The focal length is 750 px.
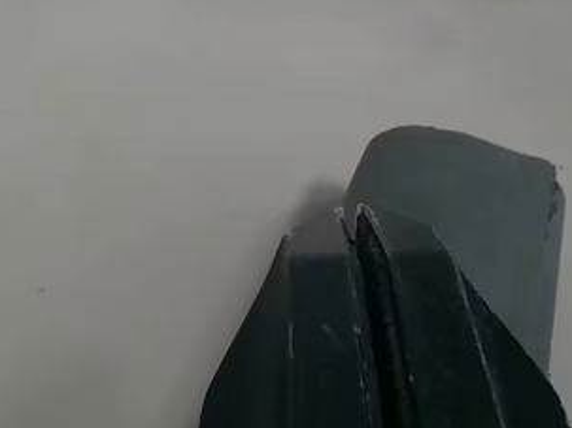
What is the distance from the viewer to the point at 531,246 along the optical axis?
17.8cm

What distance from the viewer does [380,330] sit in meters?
0.071

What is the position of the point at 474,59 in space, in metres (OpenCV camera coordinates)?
(0.072, -0.059, 0.281)

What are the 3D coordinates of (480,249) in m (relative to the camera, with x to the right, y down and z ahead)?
(0.045, 0.008, 0.174)

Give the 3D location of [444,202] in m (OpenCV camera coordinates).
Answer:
(0.039, -0.003, 0.183)

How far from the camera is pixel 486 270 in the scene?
0.170 m

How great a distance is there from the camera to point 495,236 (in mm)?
178

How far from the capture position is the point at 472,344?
0.068 meters

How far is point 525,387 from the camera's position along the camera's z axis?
0.214ft

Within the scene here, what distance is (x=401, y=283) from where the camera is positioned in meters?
0.072

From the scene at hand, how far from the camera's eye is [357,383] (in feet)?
0.210

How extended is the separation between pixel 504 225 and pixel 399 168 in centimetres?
3.0

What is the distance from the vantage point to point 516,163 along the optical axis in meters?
0.202

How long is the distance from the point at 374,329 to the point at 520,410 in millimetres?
15
